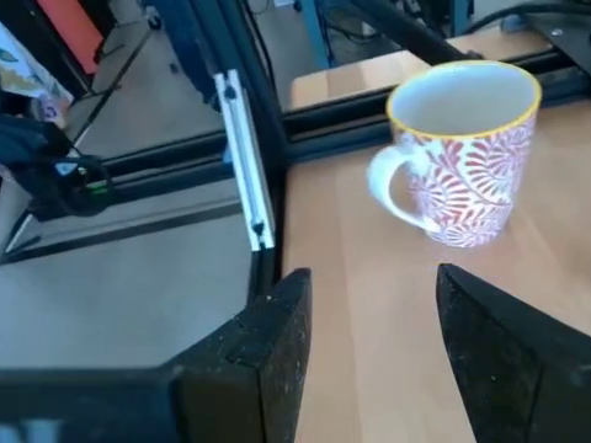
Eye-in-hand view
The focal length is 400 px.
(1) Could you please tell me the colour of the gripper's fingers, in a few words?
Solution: They are black.
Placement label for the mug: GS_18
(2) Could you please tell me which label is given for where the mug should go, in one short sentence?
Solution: The mug should go to the place labelled GS_18.
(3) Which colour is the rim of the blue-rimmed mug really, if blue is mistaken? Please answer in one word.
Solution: Yellow
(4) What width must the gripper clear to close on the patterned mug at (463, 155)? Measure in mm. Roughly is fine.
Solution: 83 millimetres wide.
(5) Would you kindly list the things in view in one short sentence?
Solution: I can see a patterned mug, a wooden surface, dark frame bars, a silver metal strip, some cables and black gripper fingers.
